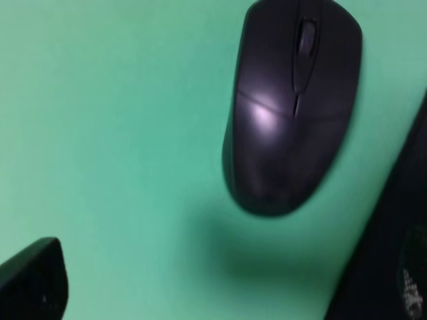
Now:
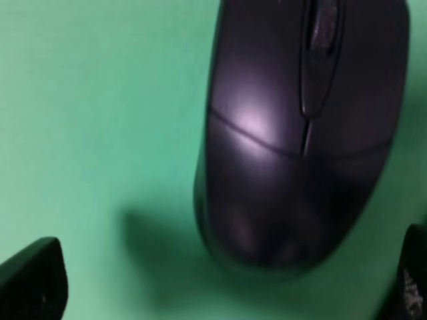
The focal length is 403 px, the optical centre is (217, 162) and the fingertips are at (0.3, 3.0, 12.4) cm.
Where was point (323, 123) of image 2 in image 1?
[307, 97]
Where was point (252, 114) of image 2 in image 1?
[263, 91]
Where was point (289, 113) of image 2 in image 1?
[285, 90]
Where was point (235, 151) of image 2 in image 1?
[252, 115]
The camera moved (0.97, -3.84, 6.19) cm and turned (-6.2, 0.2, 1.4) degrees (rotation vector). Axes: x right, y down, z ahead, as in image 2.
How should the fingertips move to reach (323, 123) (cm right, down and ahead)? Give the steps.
In image 1: (307, 97)
Lens distortion: small
Without the rotation = (307, 97) rotated by (6.2, -0.2, -1.4) degrees = (305, 49)
Parallax in y = 49 - 123 = -74 px
Pixels from centre = 49 - 162 = -113 px
Depth = (focal length * move down - pixels from centre * move ahead) / parallax = (403 * (-3.84) - (-113) * 6.19) / (-74) = (-1547.52 - (-699.47)) / (-74) = -848.05 / (-74) = 11.5 cm
Right of the camera = (x - centre x) * depth / focal length = (323 - 217) * 11.5 / 403 = 3.0 cm
Down from the camera = (y - centre y) * depth / focal length = (123 - 162) * 11.5 / 403 = -1.1 cm
Offset = (right, down, depth) - fingertips = (3.0, -1.1, 11.5) - (0.3, 3.0, 12.4) = (2.7, -4.1, -0.9) cm
Between the fingers? no
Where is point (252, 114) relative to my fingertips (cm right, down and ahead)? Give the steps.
In image 1: (263, 91)
Lens distortion: small
Without the rotation = (263, 91) rotated by (6.2, -0.2, -1.4) degrees = (260, 44)
Parallax in y = 44 - 114 = -70 px
Pixels from centre = 44 - 162 = -118 px
Depth = (focal length * move down - pixels from centre * move ahead) / parallax = (403 * (-3.84) - (-118) * 6.19) / (-70) = (-1547.52 - (-730.42)) / (-70) = -817.1 / (-70) = 11.7 cm
Right of the camera = (x - centre x) * depth / focal length = (252 - 217) * 11.7 / 403 = 1.0 cm
Down from the camera = (y - centre y) * depth / focal length = (114 - 162) * 11.7 / 403 = -1.4 cm
Offset = (right, down, depth) - fingertips = (1.0, -1.4, 11.7) - (0.3, 3.0, 12.4) = (0.7, -4.4, -0.7) cm
Between the fingers? no
